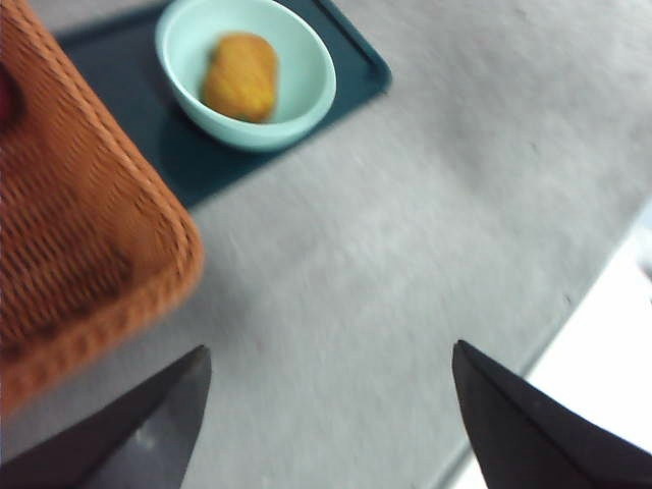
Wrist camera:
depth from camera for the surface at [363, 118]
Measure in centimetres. I'd say 41.6 centimetres.
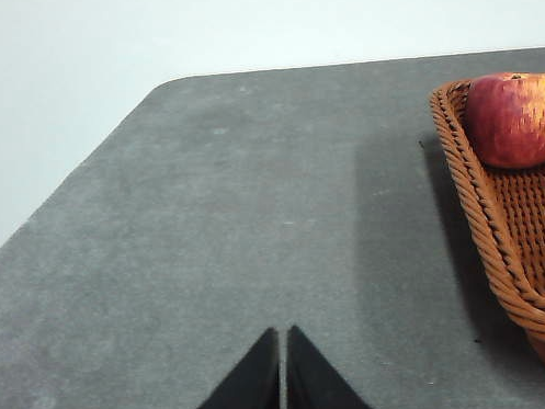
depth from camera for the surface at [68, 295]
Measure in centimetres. I'd say 33.3 centimetres.
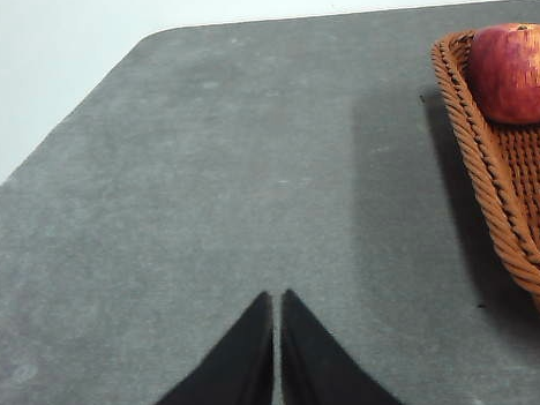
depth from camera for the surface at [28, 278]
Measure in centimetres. I'd say 32.2 centimetres.
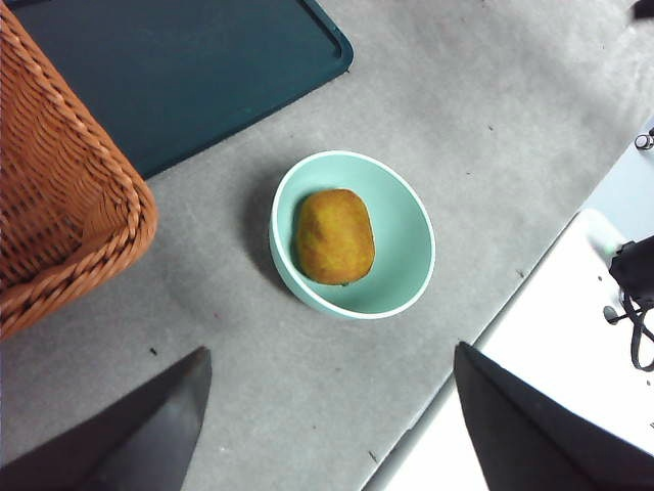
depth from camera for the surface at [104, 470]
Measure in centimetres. I'd say 7.5 centimetres.
